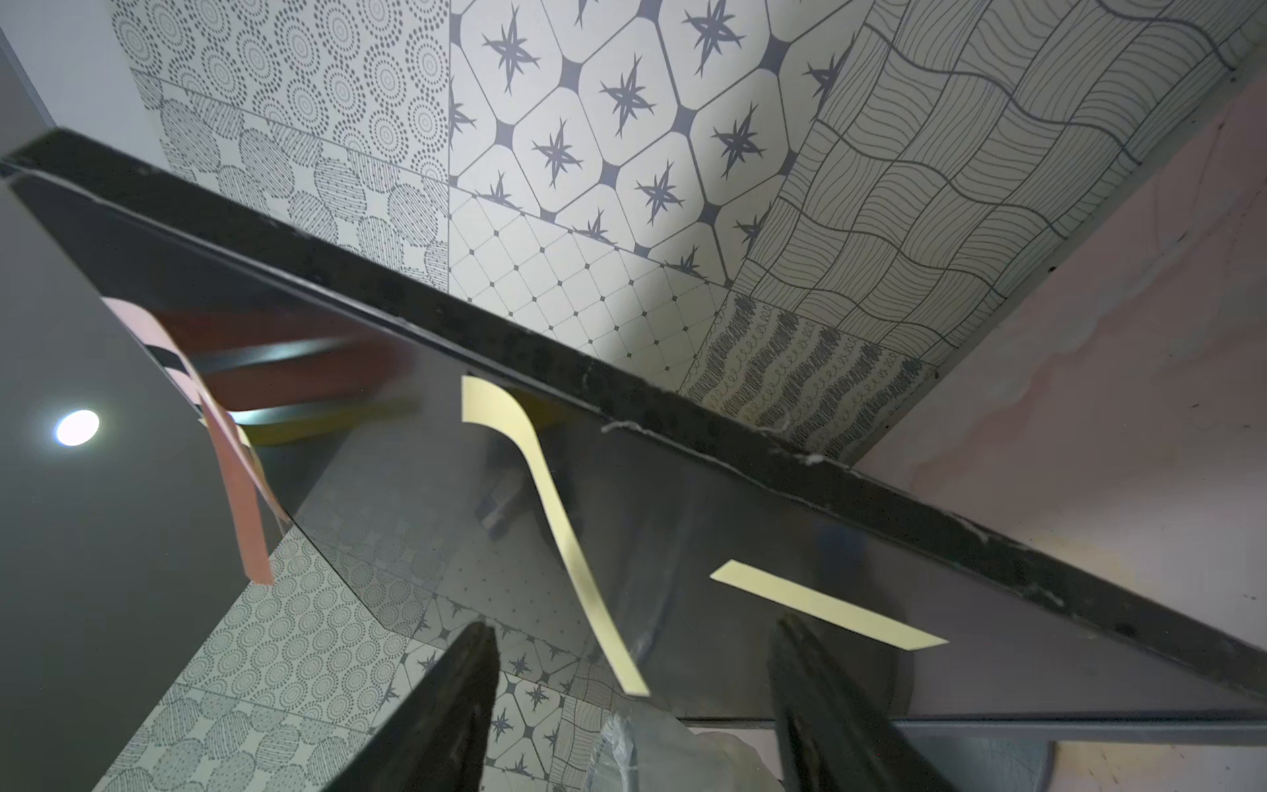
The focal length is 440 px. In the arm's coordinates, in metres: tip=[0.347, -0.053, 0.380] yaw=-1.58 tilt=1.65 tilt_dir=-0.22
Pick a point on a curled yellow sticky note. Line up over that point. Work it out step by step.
Curled yellow sticky note: pixel (548, 494)
Going straight down, the gripper lands: right of the picture
Error right in the picture: about 0.002 m
Error up in the picture: about 0.042 m
Picture right, in the arm's axes = (cos(yaw), sin(yaw)) = (cos(-1.58), sin(-1.58)) = (-0.009, -1.000)
Picture up, in the arm's axes = (-sin(yaw), cos(yaw)) = (1.000, -0.009)
Move = error right * picture right + error up * picture up = 0.002 * (-0.009, -1.000) + 0.042 * (1.000, -0.009) = (0.042, -0.002) m
Target = tip + move = (0.347, -0.053) + (0.042, -0.002) = (0.389, -0.055) m
Length of the move = sqrt(0.042^2 + (-0.002)^2) = 0.042 m
Already lined up (within 0.02 m)? 0.042 >= 0.02, so no
